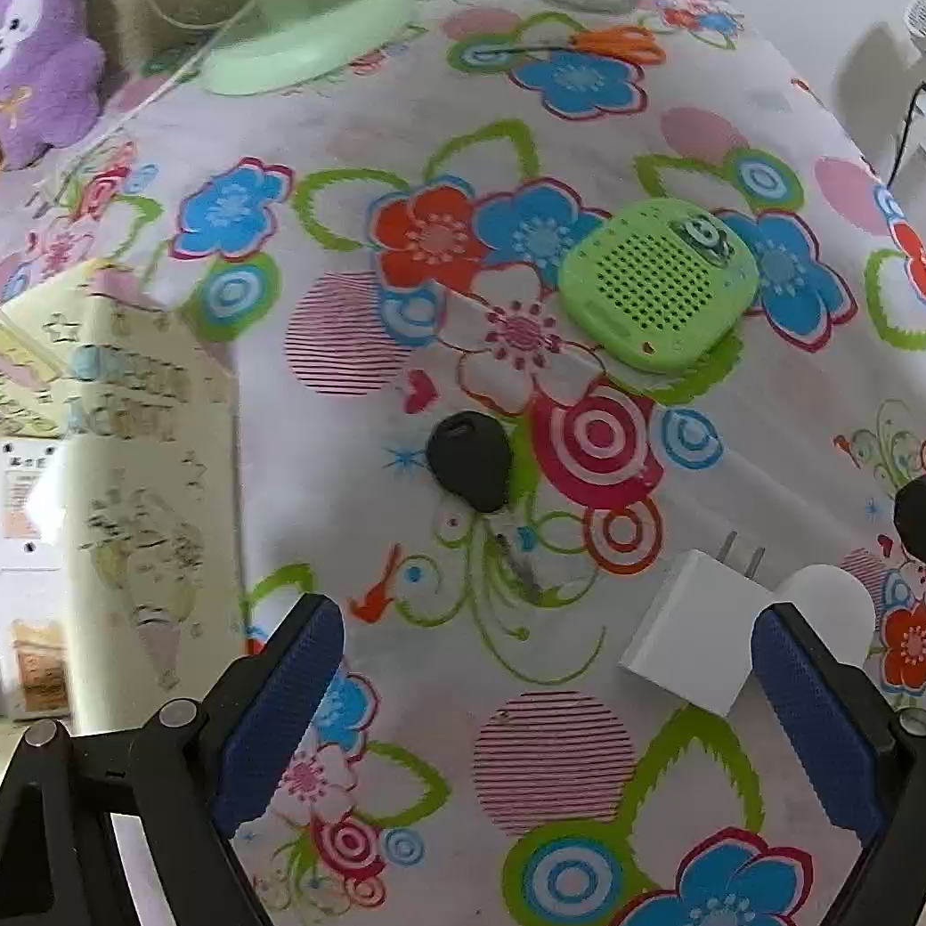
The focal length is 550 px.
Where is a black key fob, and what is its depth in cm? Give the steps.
Position in the image: (472, 461)
Edge pixels: (464, 503), (472, 411)
Size in the image = sqrt((472 - 464)**2 + (503 - 411)**2) = 92 px
Physical size ~ 3.5 cm
Distance = focal length * physical size / size in the image = 550 * 3.5 / 92 = 20.9 cm
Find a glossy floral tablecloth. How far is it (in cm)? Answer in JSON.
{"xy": [396, 123], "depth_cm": 26.5}
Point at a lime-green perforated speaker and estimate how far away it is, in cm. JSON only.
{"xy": [659, 283], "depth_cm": 22.5}
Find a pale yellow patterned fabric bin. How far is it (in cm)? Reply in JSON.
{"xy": [120, 399], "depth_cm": 12.1}
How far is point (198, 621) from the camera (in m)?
0.142
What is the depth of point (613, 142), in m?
0.263
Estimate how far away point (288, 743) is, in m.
0.084
